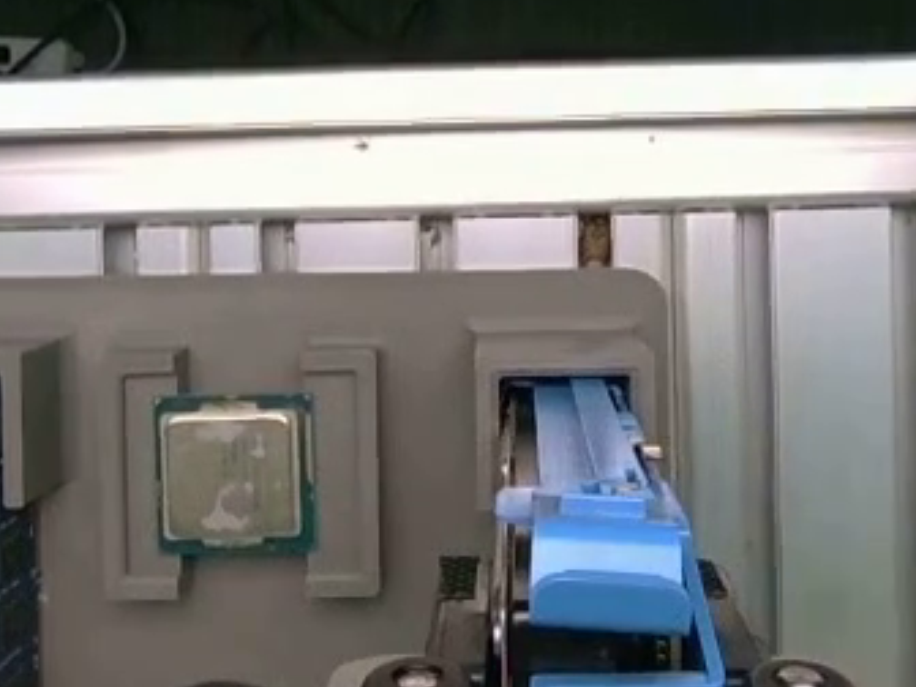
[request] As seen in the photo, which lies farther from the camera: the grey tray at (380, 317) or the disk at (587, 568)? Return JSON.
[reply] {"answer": "grey tray"}
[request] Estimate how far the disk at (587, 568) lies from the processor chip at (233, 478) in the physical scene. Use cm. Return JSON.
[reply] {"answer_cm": 15.4}
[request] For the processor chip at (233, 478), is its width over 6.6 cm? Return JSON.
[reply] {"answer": false}
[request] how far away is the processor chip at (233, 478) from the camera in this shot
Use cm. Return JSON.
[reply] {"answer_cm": 25.4}
